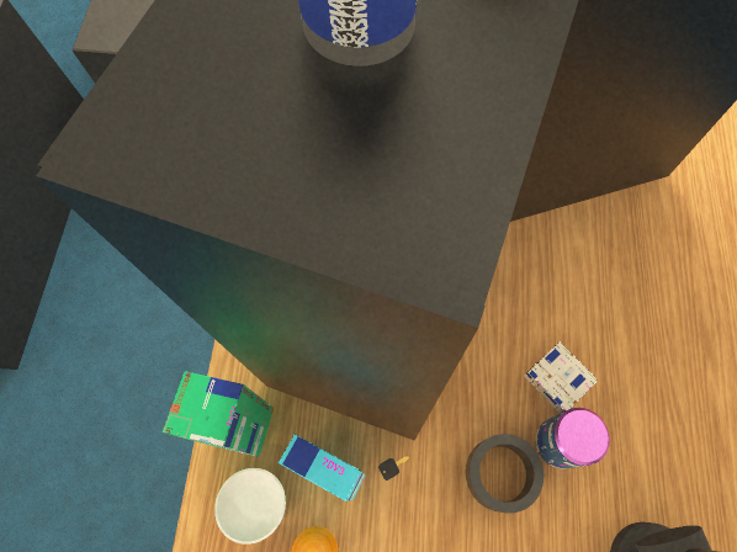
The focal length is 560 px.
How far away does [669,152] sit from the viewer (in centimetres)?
89.1

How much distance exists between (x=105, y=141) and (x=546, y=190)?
0.72 m

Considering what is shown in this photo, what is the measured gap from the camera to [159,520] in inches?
59.10

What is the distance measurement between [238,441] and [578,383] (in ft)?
1.62

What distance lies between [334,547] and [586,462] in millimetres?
349

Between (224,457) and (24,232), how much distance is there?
1137 mm

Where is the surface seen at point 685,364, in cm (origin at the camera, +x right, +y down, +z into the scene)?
(50.7, 14.1, 87.1)

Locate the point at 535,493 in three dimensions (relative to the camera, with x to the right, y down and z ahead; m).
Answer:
(0.230, 0.298, 0.768)

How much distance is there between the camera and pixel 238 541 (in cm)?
78.2

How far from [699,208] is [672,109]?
0.29 meters

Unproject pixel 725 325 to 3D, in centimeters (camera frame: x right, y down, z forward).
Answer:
(58.7, 8.2, 89.1)

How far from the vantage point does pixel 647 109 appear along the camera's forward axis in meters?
0.73

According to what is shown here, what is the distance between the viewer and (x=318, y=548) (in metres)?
0.75

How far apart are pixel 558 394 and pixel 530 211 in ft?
1.02

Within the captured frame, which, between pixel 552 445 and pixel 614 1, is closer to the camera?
pixel 614 1

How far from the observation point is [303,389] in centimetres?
75.1

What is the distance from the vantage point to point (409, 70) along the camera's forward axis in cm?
32.3

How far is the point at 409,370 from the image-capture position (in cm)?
40.7

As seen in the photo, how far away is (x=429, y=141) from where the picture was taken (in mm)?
305
